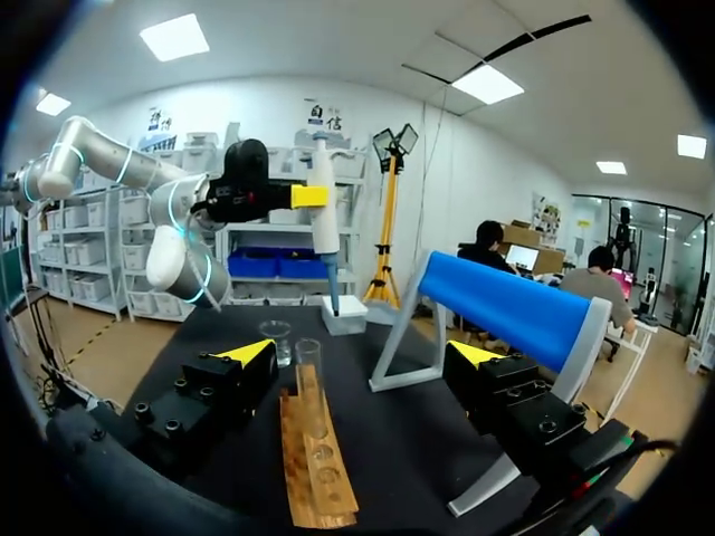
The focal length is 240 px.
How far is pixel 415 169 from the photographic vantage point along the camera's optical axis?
2.57 m

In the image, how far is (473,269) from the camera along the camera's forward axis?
0.900ft

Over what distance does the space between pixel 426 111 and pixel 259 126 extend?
199.0 cm

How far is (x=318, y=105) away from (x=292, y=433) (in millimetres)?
2708

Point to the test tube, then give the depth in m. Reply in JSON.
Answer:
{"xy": [307, 370], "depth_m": 0.180}

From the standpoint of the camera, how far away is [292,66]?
68.69 inches

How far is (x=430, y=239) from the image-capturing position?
2782 millimetres

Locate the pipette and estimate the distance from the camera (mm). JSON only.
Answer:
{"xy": [324, 212], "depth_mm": 267}

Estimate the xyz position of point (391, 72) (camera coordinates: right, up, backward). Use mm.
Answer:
(300, 1949, -1846)

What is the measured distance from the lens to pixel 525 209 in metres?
3.27

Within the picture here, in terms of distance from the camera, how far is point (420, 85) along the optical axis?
2044 millimetres

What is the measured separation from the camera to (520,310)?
0.19m

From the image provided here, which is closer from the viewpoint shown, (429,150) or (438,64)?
(438,64)

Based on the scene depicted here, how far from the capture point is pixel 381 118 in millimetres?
2343

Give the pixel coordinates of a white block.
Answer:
(344,319)

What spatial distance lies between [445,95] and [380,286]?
7.628ft

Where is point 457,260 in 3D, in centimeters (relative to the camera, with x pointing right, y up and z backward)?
(13.2, 0.0, -30.9)

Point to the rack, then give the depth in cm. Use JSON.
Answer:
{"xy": [314, 460], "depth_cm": 16.7}

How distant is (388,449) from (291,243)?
2275 millimetres

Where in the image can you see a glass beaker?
(284,355)

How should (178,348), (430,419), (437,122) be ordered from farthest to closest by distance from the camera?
(437,122) > (178,348) > (430,419)

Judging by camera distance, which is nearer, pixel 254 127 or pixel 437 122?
pixel 254 127
